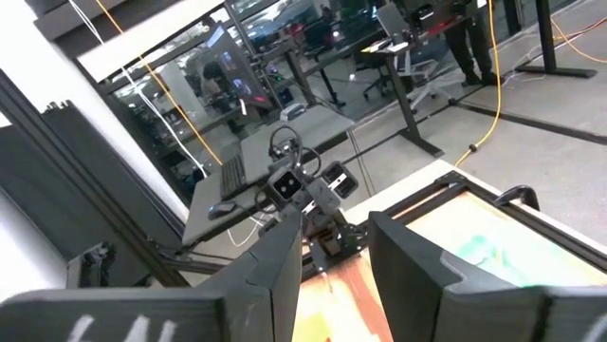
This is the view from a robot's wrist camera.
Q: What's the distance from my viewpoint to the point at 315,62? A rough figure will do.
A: 3.9 m.
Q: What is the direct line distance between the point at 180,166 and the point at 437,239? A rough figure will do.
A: 3.6 m.
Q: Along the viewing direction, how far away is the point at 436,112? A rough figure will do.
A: 3.3 m.
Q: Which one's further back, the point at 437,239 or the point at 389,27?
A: The point at 389,27.
